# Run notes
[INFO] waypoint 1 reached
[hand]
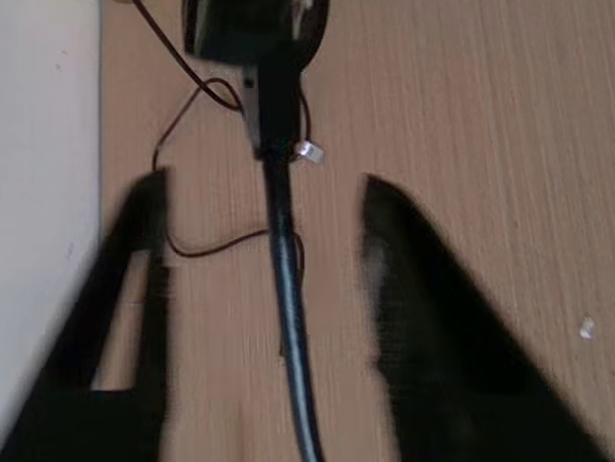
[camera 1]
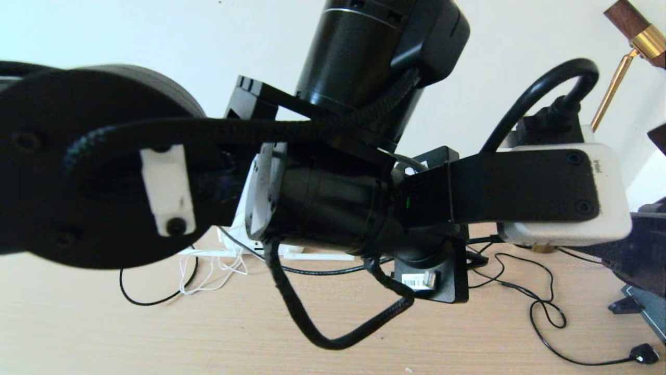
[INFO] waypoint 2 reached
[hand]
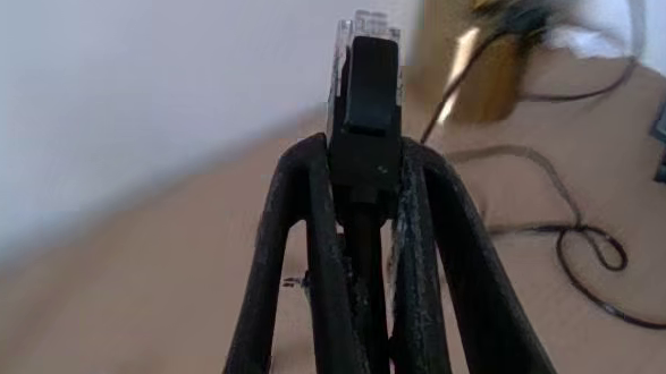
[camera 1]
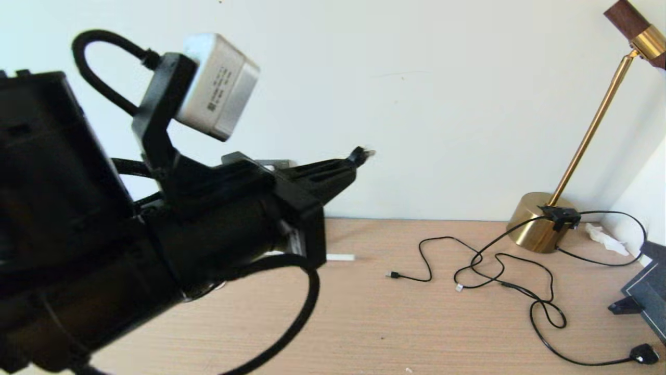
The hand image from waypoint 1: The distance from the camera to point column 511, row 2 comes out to 44.6 cm.
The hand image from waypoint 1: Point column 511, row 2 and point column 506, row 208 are 13.3 cm apart.
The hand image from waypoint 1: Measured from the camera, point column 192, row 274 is 53.7 cm away.
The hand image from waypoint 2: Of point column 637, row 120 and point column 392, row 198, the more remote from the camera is point column 637, row 120.
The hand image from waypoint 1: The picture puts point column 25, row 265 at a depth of 52.0 cm.
